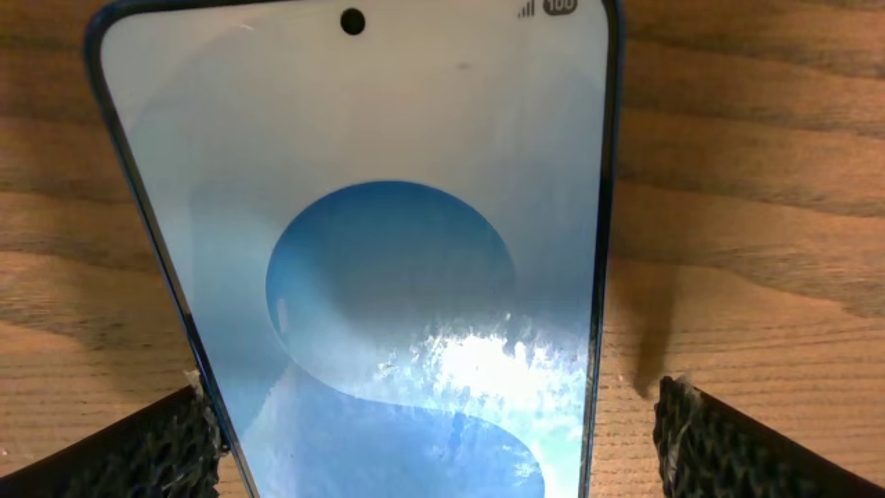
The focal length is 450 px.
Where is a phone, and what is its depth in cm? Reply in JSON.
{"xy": [364, 140], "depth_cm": 7.4}
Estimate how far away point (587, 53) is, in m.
0.072
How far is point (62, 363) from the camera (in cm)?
9.0
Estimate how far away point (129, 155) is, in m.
0.074
